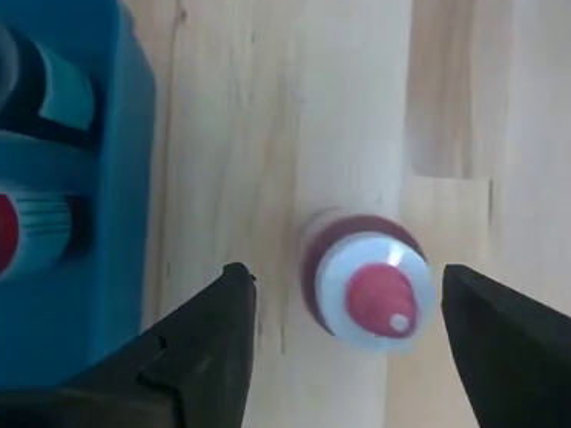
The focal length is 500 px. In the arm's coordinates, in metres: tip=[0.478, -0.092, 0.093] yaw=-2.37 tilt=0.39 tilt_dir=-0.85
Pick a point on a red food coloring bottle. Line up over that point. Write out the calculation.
Red food coloring bottle: pixel (369, 295)
Spot straight below the gripper: (350, 281)
Error right in the picture ≈ 0.003 m
Error up in the picture ≈ -0.003 m
Picture right, in the arm's axes = (cos(yaw), sin(yaw)) = (cos(-2.37), sin(-2.37)) = (-0.717, -0.697)
Picture up, in the arm's axes = (-sin(yaw), cos(yaw)) = (0.697, -0.717)
Move = error right * picture right + error up * picture up = 0.003 * (-0.717, -0.697) + (-0.003) * (0.697, -0.717) = (-0.004, 0.000) m
Target = tip + move = (0.478, -0.092) + (-0.004, 0.000) = (0.474, -0.092) m
Length of the move = sqrt((-0.004)^2 + 0.000^2) = 0.004 m
Lined up before the move (within 0.02 m)? 0.004 < 0.02, so yes
